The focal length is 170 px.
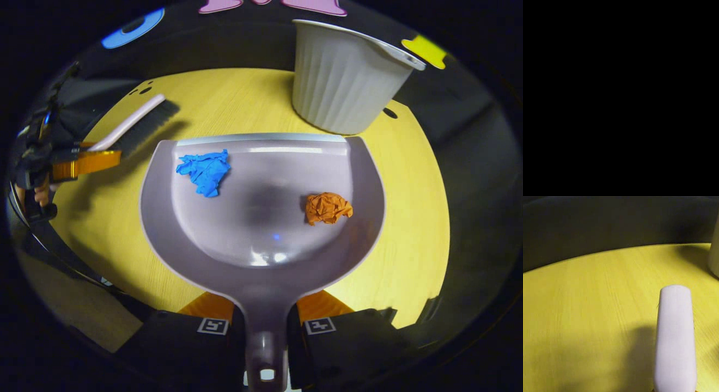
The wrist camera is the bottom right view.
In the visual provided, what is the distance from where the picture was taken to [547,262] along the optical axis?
1.544 feet

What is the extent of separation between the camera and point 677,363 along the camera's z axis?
0.104 m

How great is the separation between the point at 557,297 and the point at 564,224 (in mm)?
236

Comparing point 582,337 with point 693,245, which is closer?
point 582,337

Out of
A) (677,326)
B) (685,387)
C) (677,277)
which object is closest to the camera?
(685,387)

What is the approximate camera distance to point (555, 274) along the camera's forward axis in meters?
0.417

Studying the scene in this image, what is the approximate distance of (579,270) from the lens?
412 mm

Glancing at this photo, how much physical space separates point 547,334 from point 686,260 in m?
0.393

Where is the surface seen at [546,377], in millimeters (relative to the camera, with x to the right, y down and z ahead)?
(-126, 128, 199)

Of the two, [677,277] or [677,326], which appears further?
[677,277]

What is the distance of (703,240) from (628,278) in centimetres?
33.2

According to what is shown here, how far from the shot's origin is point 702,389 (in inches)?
6.14

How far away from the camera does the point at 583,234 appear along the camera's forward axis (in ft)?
1.449

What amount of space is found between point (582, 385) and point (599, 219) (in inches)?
17.09

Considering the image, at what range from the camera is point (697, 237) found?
0.476m

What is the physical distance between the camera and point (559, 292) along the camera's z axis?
0.351 metres

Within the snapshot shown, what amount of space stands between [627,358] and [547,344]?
0.141m

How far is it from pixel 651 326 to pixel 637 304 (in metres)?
0.061

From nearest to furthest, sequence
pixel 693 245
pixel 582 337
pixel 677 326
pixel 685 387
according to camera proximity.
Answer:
pixel 685 387 < pixel 677 326 < pixel 582 337 < pixel 693 245

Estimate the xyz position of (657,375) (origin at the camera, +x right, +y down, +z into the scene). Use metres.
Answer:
(0.024, 0.068, 0.104)

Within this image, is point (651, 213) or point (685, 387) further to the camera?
point (651, 213)

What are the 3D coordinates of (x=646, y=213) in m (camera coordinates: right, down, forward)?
(0.051, -0.263, 0.416)

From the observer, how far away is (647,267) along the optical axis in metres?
0.395
